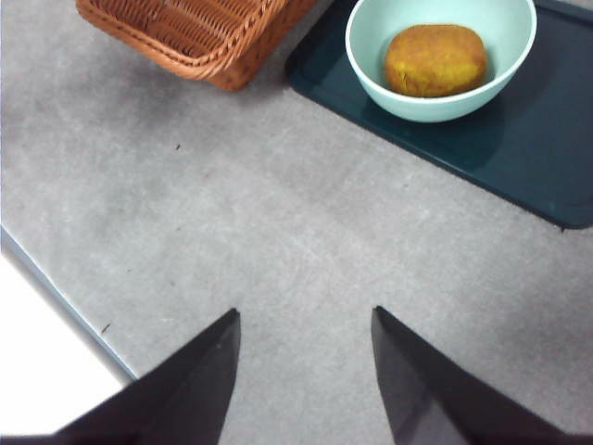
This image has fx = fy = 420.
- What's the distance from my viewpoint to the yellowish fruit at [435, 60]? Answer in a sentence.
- The distance between the lens and the yellowish fruit at [435, 60] is 28.1 centimeters.
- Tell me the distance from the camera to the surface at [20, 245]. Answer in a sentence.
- The surface at [20, 245] appears at a camera distance of 36.6 centimeters.
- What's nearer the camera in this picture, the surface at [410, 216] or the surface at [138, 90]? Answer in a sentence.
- In the comparison between the surface at [410, 216] and the surface at [138, 90], the closer to the camera is the surface at [410, 216].
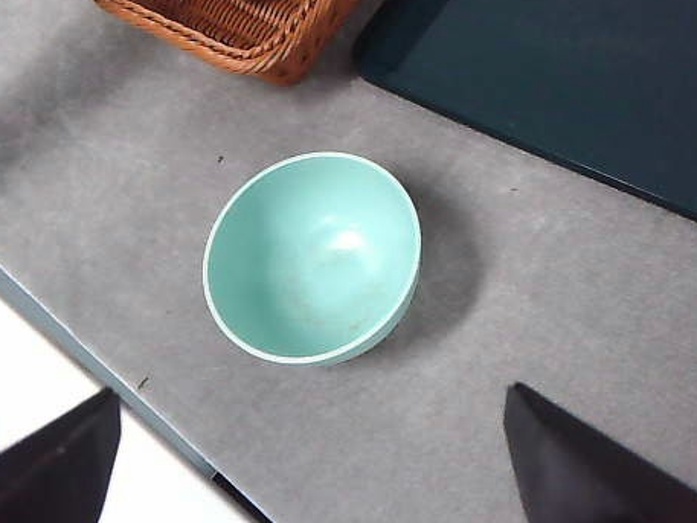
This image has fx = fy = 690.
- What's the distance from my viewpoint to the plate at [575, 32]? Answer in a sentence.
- The distance between the lens and the plate at [575, 32] is 42.4 centimeters.
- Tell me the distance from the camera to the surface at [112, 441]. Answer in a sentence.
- The surface at [112, 441] appears at a camera distance of 11.7 centimeters.
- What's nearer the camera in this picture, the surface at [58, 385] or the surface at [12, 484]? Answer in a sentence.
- In the comparison between the surface at [58, 385] and the surface at [12, 484], the closer to the camera is the surface at [12, 484].
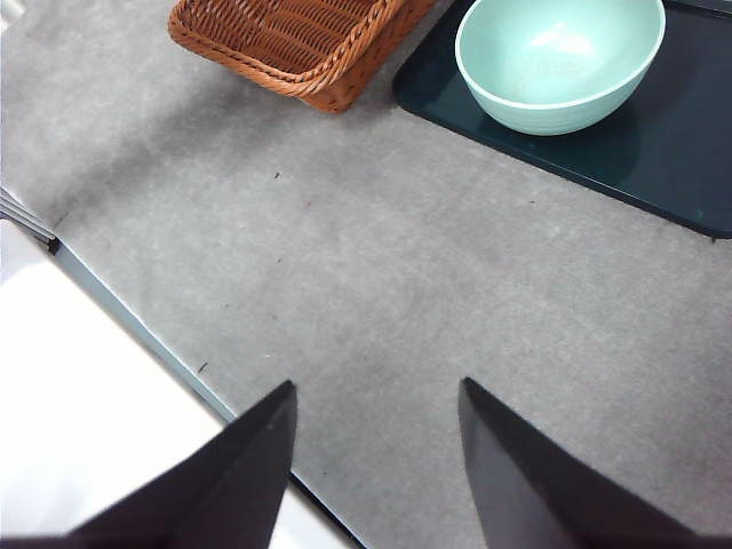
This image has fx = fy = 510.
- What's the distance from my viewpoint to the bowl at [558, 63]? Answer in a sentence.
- The distance between the lens and the bowl at [558, 63] is 37.0 centimeters.
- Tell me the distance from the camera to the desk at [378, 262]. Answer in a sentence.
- The desk at [378, 262] appears at a camera distance of 34.9 centimeters.
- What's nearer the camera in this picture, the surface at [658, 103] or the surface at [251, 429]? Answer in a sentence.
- In the comparison between the surface at [658, 103] and the surface at [251, 429], the closer to the camera is the surface at [251, 429].
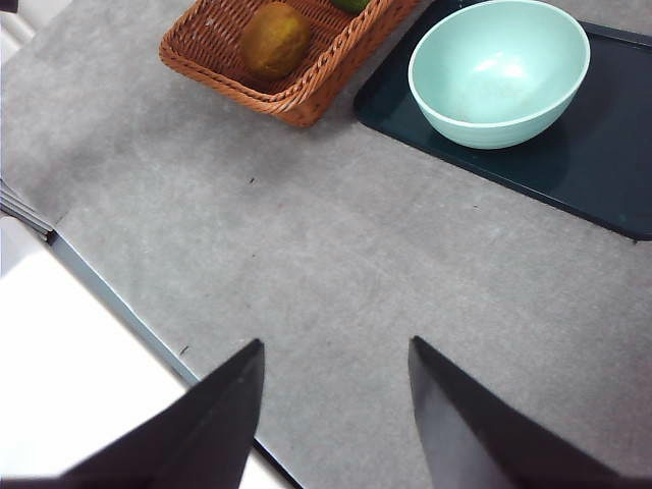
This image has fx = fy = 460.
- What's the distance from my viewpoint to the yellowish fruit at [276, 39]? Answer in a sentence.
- The distance between the lens and the yellowish fruit at [276, 39] is 41.8 centimeters.
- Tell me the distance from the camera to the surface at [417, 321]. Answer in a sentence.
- The surface at [417, 321] appears at a camera distance of 31.6 centimeters.
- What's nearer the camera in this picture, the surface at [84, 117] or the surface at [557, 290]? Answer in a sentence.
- In the comparison between the surface at [84, 117] and the surface at [557, 290], the closer to the camera is the surface at [557, 290].
